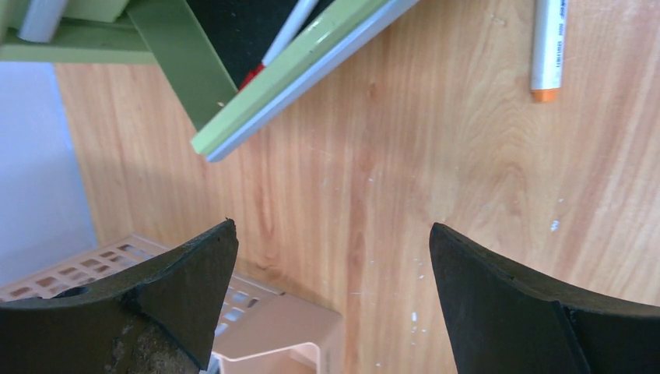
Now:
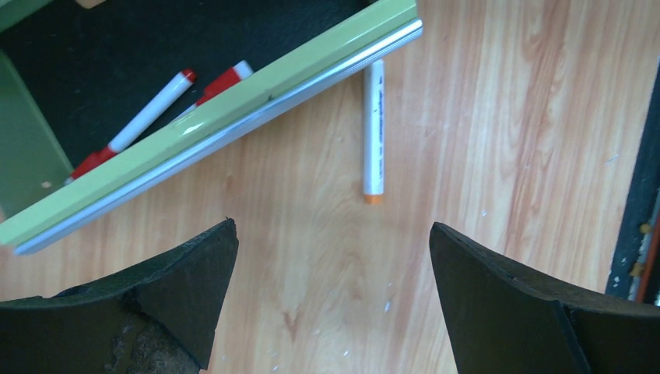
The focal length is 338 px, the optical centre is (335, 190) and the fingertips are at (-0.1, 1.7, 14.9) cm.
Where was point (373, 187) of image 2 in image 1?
[546, 80]
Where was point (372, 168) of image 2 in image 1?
[545, 56]
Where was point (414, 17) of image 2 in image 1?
out of view
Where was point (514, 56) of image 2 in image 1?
out of view
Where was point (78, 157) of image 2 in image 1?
[240, 77]
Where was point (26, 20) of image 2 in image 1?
out of view
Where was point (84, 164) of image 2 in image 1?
[244, 83]
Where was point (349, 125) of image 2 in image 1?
[516, 3]
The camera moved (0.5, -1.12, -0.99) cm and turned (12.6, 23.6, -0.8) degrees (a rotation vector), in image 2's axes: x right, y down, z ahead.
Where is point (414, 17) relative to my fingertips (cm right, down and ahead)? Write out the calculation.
Same point in image 1: out of view, so can't triangulate
Depth by eye ≈ 14.6 cm
Right of the camera = (x − centre x) × depth ÷ focal length = (414 − 335) × 14.6 ÷ 338 = 3.4 cm
Down from the camera = (y − centre y) × depth ÷ focal length = (17 − 190) × 14.6 ÷ 338 = -7.5 cm
Offset = (right, down, depth) − fingertips = (3.4, -7.5, 14.6) − (-0.1, 1.7, 14.9) = (3.5, -9.2, -0.3) cm
Between the fingers? no
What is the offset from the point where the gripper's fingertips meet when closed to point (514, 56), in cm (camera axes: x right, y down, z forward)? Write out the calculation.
Same point in image 1: out of view, so can't triangulate
Depth by eye ≈ 21.1 cm
Right of the camera ≈ 11.3 cm
Down from the camera ≈ -8.5 cm
Offset = (right, down, depth) − fingertips = (11.3, -8.5, 21.1) − (-0.1, 1.7, 14.9) = (11.4, -10.2, 6.2) cm
Between the fingers? no
